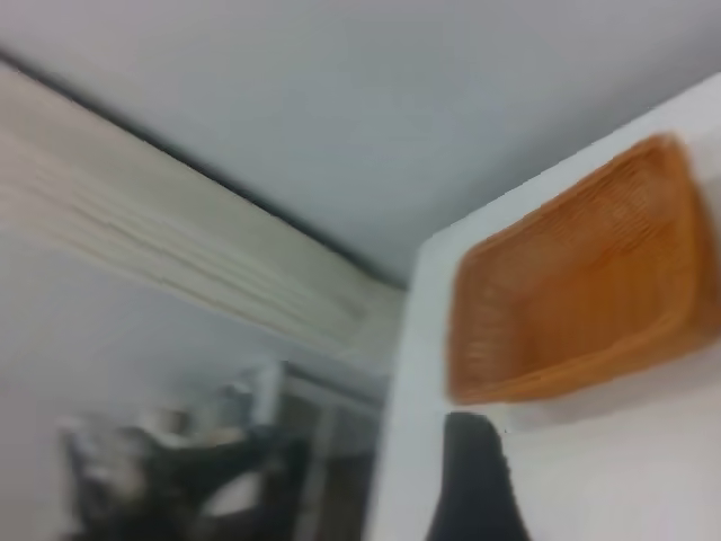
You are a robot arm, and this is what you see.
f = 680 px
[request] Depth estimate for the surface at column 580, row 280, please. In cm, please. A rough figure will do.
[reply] 67 centimeters.
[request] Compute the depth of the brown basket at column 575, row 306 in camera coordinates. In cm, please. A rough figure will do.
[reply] 66 centimeters.
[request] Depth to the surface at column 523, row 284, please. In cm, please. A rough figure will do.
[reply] 72 centimeters.
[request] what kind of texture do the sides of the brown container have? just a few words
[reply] a woven, wicker-like texture
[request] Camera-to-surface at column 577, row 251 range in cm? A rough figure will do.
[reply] 67 centimeters.
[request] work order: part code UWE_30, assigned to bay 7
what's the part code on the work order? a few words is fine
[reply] UWE_30
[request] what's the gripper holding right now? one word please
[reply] nothing
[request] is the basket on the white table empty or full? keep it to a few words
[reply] it looks empty
